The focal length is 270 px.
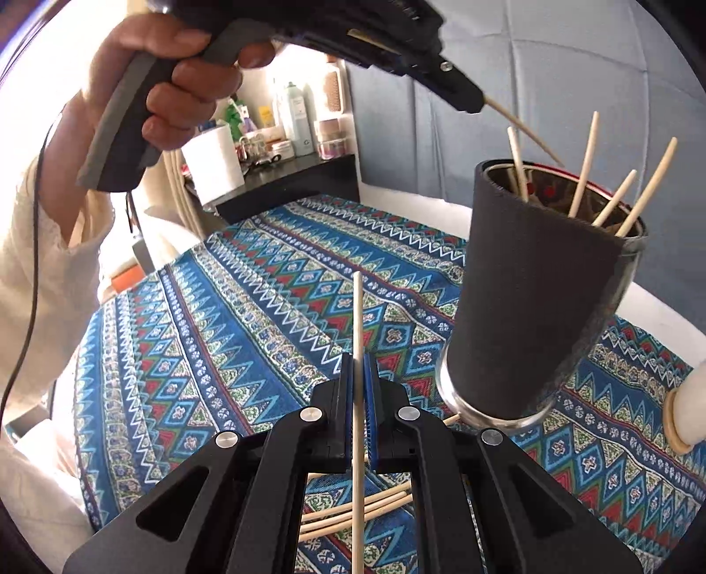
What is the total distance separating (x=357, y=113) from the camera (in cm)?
51.1

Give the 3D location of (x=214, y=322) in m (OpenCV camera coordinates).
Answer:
(-0.165, 0.033, 0.295)

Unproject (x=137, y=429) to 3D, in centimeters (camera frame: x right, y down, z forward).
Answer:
(-21.5, 13.5, 18.2)

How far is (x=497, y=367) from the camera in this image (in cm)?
14.2

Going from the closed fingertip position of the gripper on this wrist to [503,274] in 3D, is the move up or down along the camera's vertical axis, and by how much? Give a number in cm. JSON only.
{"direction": "up", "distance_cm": 4.6}

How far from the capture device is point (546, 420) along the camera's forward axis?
159mm

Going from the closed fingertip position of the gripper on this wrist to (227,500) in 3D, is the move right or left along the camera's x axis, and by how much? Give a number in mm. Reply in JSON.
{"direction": "left", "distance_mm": 32}

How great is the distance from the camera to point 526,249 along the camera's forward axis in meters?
0.096

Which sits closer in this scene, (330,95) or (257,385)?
(257,385)

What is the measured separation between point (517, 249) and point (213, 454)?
0.436 feet

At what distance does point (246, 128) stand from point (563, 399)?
104.5cm

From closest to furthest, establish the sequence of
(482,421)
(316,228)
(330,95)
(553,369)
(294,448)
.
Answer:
(294,448) < (553,369) < (482,421) < (316,228) < (330,95)

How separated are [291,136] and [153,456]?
0.766 meters

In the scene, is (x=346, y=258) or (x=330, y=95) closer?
(x=346, y=258)

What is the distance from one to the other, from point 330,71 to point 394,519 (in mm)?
732

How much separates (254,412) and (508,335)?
0.197 m

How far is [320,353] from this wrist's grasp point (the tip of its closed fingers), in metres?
0.121

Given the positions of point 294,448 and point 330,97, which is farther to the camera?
point 330,97

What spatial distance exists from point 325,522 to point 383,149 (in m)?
0.605

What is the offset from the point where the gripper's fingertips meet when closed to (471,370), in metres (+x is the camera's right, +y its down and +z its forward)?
(0.079, 0.015, 0.036)

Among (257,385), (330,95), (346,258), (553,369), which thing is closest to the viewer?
(553,369)

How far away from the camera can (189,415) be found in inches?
7.88

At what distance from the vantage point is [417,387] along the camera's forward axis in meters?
0.206

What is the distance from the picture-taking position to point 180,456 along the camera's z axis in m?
0.167

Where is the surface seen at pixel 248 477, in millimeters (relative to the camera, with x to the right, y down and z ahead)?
(-30, 53, 61)

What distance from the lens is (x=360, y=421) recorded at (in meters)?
0.106

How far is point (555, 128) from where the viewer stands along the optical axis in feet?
0.780
